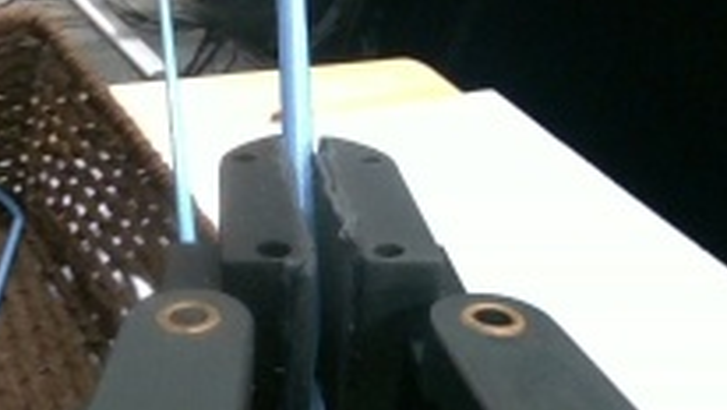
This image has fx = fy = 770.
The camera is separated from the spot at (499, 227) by 24 inches.
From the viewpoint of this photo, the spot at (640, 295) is 24 inches away.
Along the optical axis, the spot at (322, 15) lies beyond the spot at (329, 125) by 45 inches.
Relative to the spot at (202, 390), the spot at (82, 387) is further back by 10 inches.
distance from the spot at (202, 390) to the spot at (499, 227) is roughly 22 inches
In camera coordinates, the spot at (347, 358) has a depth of 4 inches.
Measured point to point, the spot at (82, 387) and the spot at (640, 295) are 17 inches apart.
